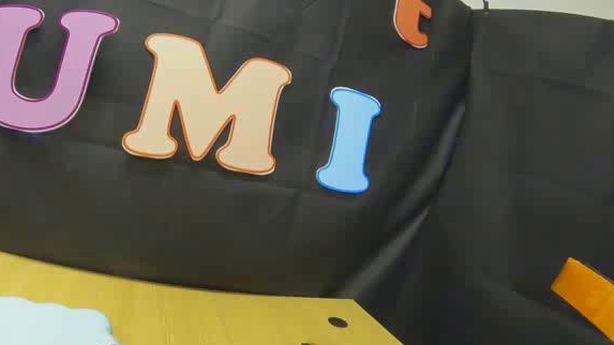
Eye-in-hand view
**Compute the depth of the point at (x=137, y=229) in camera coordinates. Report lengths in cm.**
Roughly 66.4 cm.

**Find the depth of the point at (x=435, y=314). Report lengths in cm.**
Roughly 84.0 cm.

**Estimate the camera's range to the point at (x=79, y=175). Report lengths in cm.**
Roughly 58.2 cm.

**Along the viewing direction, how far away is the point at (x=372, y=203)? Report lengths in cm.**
Roughly 91.1 cm.

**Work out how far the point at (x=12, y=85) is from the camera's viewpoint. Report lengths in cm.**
Roughly 47.2 cm.

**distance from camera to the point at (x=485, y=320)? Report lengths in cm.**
Roughly 73.8 cm.

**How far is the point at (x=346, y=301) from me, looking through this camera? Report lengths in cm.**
Roughly 90.1 cm.

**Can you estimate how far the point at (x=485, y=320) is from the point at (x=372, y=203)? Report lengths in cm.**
Roughly 48.5 cm.

